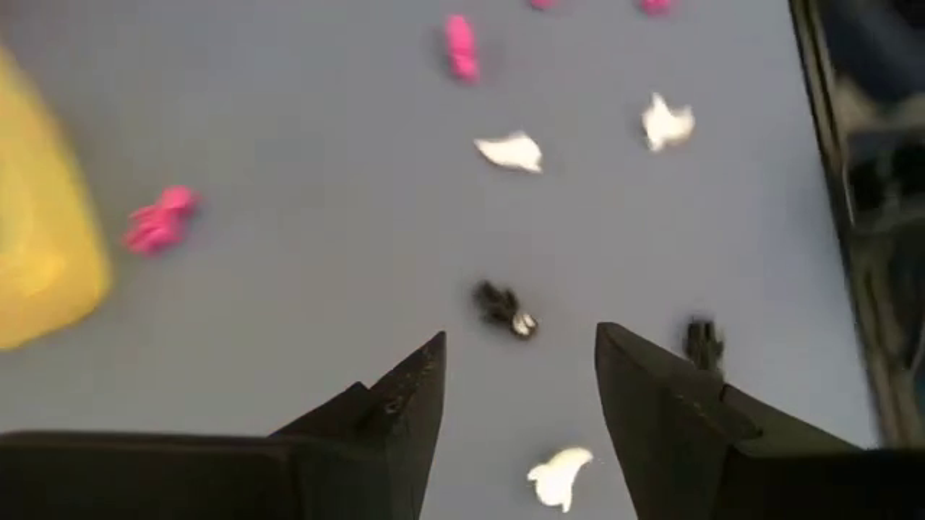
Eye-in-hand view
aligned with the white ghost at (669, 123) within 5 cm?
No.

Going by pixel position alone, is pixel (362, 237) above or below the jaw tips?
Above.

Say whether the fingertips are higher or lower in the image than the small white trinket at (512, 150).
Lower.

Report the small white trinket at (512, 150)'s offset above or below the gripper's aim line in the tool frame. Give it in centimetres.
2.8 up

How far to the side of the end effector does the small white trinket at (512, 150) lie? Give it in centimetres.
1.3 right

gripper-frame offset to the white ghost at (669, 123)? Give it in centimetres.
10.7 right, 4.0 up, 18.6 forward

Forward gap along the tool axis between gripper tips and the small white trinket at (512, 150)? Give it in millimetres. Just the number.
157

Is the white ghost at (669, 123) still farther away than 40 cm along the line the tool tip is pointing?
No.

